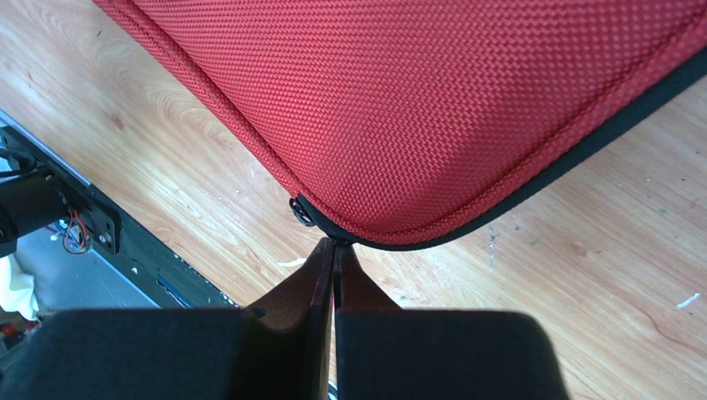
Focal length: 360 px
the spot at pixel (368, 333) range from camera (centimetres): 3.2
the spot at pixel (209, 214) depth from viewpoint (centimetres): 32.0
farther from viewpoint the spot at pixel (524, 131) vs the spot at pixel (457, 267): spot at pixel (457, 267)
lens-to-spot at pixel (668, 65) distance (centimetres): 7.7
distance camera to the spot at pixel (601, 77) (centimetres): 8.1
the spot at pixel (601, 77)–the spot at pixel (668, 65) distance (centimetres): 1.2
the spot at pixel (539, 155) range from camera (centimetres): 9.2
